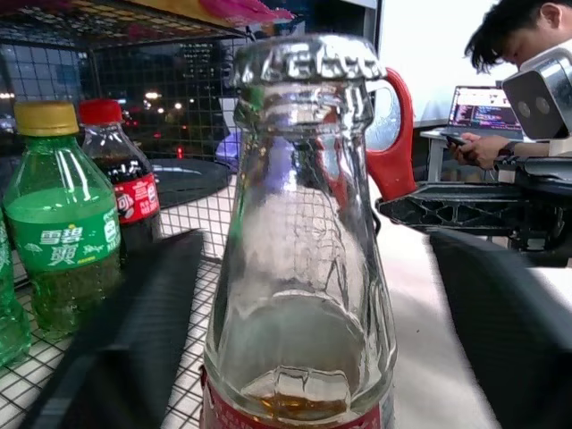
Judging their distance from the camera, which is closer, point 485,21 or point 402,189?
point 402,189

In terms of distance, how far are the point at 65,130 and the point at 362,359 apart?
209 millimetres

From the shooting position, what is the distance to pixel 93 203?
218 mm

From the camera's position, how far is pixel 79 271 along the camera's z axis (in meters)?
0.222

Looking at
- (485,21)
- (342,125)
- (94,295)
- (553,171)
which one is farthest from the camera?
(485,21)

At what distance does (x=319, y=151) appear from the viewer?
8.6 cm

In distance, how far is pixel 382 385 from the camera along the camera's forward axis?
9.2 centimetres

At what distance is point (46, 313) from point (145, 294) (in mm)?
213

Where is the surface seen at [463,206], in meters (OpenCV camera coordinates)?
(0.082, -0.003, 0.165)

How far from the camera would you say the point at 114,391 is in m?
0.065

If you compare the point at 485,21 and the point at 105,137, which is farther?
the point at 485,21

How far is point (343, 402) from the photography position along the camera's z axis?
0.092 metres

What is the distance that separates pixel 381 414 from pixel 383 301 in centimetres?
2.9

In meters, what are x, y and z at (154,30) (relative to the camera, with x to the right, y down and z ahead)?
(-0.100, -0.136, 0.261)

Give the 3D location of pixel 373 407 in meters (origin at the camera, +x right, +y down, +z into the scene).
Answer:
(0.022, 0.051, 0.091)

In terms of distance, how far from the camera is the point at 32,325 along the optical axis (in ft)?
0.838

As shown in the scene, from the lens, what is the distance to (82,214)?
212 millimetres

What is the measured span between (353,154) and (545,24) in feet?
3.317

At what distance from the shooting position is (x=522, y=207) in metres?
0.167

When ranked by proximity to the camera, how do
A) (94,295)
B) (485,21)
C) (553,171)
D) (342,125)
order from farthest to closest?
(485,21) → (94,295) → (553,171) → (342,125)

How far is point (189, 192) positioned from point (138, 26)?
1.078 feet

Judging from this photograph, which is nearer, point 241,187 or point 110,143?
point 241,187

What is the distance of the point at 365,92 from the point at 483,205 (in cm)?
11.4
